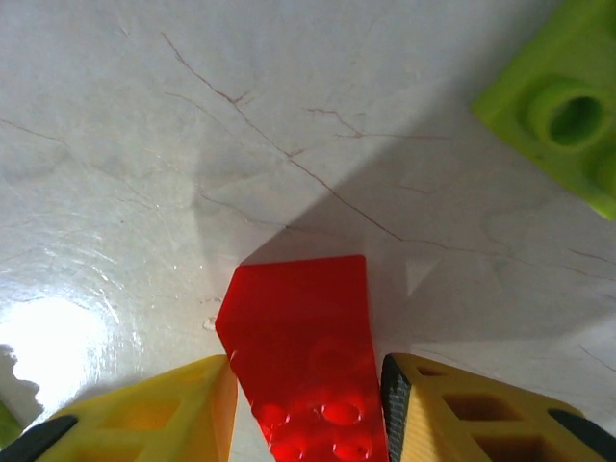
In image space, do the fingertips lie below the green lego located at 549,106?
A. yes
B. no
A.
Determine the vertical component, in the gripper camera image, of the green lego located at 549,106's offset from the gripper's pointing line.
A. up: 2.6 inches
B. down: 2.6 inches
A.
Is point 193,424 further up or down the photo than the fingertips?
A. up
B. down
B.
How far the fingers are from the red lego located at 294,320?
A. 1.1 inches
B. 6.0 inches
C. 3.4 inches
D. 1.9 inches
A.
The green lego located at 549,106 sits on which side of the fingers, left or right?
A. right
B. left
A.
